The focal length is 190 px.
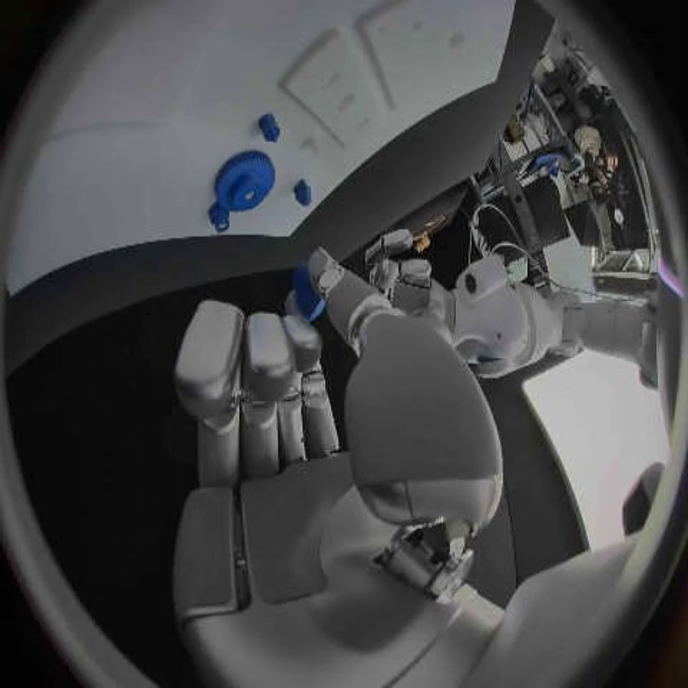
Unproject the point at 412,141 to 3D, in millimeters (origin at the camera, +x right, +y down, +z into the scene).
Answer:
(111, -245, 219)

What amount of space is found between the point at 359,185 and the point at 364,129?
0.13 meters

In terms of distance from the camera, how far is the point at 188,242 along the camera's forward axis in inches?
7.05

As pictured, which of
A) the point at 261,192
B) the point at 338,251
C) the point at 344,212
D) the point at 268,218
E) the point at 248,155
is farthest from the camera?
the point at 338,251

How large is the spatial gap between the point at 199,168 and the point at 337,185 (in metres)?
0.20

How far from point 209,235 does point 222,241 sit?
30 millimetres

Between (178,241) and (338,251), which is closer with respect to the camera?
(178,241)

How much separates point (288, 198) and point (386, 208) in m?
0.32

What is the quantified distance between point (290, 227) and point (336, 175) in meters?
0.11

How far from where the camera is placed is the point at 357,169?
246 millimetres

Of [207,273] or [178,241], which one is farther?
[207,273]

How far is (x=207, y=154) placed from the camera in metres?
0.10

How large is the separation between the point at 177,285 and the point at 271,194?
18.8 cm

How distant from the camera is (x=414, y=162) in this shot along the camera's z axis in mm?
282

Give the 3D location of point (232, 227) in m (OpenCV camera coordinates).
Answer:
(-0.136, -0.120, 0.210)

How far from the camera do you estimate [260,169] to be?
0.14 meters

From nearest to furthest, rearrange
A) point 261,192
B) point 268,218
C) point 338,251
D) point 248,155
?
point 248,155 < point 261,192 < point 268,218 < point 338,251

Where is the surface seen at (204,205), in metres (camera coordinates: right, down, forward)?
(-0.135, -0.111, 0.147)

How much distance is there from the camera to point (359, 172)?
10.00 inches

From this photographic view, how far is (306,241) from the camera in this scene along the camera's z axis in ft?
1.32

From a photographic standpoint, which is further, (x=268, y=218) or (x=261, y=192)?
(x=268, y=218)

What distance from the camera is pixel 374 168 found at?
25.8 centimetres

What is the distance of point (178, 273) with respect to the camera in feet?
0.69
